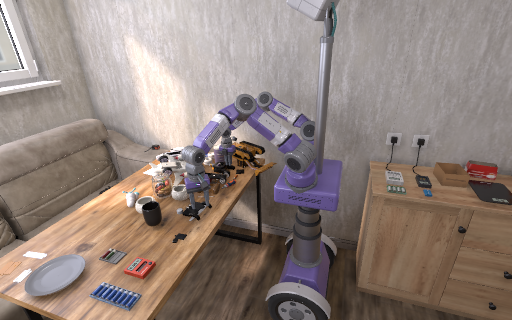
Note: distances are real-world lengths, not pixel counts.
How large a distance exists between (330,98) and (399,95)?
0.399 m

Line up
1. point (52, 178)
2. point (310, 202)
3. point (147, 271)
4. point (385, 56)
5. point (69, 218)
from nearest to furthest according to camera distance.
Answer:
point (147, 271) < point (310, 202) < point (69, 218) < point (385, 56) < point (52, 178)

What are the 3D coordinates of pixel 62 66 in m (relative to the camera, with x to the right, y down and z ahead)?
(-1.550, -0.749, 2.162)

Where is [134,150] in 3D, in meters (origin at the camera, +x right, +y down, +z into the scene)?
(-1.038, -0.081, 2.306)

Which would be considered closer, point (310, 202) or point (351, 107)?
point (310, 202)

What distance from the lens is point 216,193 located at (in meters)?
1.564

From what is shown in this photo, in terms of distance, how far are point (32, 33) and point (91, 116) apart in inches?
28.72

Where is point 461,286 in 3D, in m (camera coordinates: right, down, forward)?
(1.162, 0.715, 1.526)

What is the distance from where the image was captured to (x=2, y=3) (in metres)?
1.817

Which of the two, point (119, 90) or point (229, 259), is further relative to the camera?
point (119, 90)

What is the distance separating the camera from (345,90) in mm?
1703

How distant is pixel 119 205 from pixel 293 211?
4.242 ft

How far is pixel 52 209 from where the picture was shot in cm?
185.8

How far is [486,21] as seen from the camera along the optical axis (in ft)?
4.442

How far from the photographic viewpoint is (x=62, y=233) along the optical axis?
1.303 metres

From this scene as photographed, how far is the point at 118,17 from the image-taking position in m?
2.011

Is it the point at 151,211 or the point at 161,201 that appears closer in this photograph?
the point at 151,211

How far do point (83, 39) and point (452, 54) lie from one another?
260.1 centimetres

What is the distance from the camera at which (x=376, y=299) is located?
69.39 inches

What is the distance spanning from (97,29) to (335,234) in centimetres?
248.2

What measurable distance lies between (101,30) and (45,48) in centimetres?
42.2

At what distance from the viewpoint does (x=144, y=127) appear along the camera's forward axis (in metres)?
2.365

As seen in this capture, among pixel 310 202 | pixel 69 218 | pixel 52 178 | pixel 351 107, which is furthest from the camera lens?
pixel 52 178
